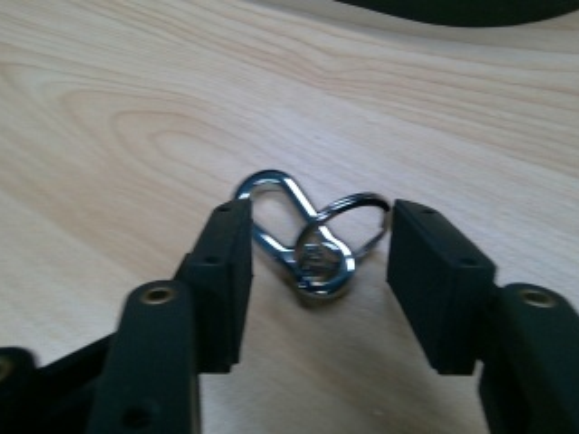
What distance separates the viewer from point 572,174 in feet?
0.394

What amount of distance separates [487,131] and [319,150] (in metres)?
0.056

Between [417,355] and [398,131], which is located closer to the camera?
[417,355]

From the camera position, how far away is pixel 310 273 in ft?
0.364

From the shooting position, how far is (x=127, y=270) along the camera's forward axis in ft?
0.414

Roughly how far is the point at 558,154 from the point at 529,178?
1.3 cm

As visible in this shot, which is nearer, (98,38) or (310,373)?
(310,373)

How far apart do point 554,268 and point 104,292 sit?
0.439 ft

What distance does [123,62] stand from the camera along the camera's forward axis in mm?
170

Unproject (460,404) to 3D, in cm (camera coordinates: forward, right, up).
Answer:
(9.8, 4.3, -4.7)

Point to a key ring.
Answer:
[315,263]

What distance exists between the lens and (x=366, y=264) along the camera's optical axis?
11.6 centimetres

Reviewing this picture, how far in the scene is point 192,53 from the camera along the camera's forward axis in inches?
6.54

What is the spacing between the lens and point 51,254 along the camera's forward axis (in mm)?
133

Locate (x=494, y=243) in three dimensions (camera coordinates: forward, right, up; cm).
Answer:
(11.4, 6.0, -0.8)

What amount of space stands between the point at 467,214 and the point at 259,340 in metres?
0.072

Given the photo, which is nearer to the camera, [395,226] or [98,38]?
[395,226]

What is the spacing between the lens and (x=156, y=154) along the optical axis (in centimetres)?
14.5
